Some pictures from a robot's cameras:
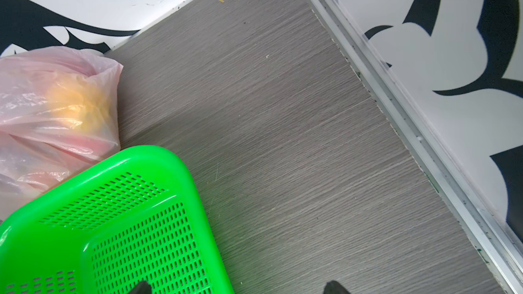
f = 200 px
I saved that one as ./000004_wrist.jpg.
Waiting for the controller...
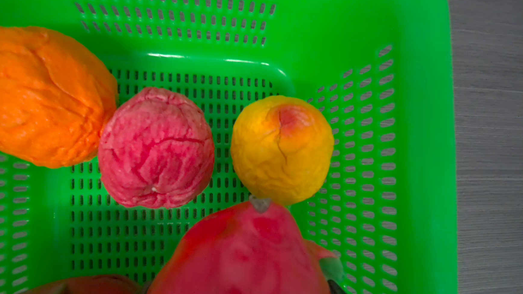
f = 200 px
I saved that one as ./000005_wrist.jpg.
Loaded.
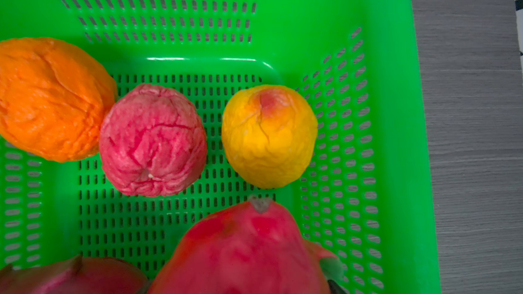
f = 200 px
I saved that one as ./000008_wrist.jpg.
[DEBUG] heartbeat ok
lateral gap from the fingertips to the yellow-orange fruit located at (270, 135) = 0.6 inches right
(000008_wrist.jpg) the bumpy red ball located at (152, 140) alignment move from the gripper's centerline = 2.0 inches left; 2.1 inches up
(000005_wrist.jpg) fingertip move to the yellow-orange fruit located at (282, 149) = 0.8 inches right; 2.0 inches up; 1.6 inches forward
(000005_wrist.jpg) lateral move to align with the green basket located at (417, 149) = 3.2 inches right
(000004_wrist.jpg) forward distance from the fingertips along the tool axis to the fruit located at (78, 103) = 8.6 inches
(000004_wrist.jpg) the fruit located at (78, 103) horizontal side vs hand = left
